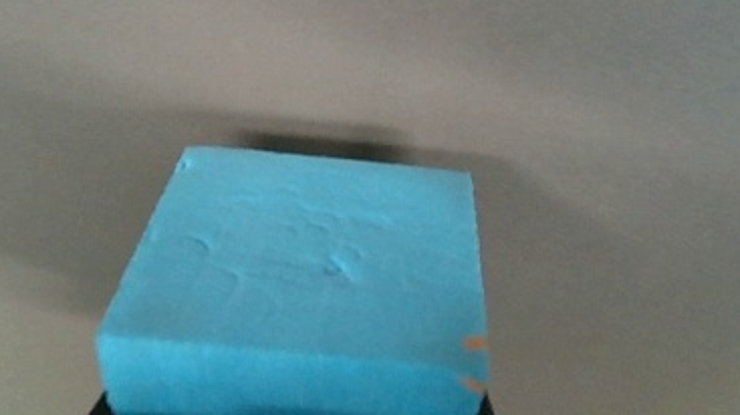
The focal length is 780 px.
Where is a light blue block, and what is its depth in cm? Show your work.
Location: (291, 345)
Edge pixels: (99, 349), (482, 387)
Size in pixels = √((482 - 99)² + (387 - 349)²) = 385 px
Physical size ≈ 6.0 cm
Depth = focal length × physical size / size in pixels = 780 × 6.0 / 385 = 12.2 cm
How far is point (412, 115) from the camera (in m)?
0.19
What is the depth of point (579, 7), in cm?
17.3
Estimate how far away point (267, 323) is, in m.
0.12
